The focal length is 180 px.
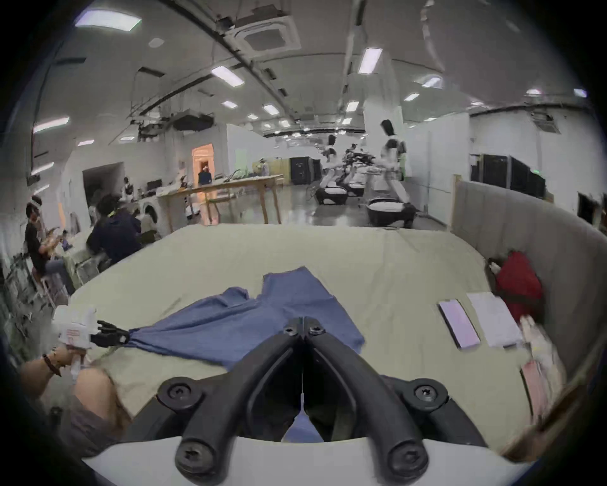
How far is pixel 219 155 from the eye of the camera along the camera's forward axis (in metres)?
6.168

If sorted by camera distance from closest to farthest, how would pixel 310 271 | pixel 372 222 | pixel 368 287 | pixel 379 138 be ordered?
1. pixel 368 287
2. pixel 310 271
3. pixel 372 222
4. pixel 379 138

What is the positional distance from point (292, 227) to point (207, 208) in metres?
2.669

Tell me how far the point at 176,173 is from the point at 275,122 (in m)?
5.073

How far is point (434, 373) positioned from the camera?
0.234m

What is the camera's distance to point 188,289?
53.2 centimetres

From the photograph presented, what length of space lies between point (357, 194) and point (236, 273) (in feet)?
15.050

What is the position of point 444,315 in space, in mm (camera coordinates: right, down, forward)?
(386, 198, 368)

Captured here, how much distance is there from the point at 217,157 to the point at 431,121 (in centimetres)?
720.0

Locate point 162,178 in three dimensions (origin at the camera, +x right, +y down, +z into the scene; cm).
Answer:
(-595.8, -272.8, 567.6)

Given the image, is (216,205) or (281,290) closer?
(281,290)

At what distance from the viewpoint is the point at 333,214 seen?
123.48 inches

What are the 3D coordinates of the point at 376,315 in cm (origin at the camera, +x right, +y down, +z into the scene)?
(18.6, 18.7, 41.4)

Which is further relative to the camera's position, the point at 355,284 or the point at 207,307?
the point at 355,284

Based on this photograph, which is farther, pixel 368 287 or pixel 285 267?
pixel 285 267

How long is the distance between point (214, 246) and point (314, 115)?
8949mm

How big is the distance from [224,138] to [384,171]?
6411 mm

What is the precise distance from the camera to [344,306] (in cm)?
45.9

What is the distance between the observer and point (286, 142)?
7.634m

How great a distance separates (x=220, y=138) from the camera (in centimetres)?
588.9

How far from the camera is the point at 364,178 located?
14.899 ft

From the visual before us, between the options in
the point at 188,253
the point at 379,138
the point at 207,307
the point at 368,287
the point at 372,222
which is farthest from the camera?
the point at 379,138

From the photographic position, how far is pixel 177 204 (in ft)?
7.838
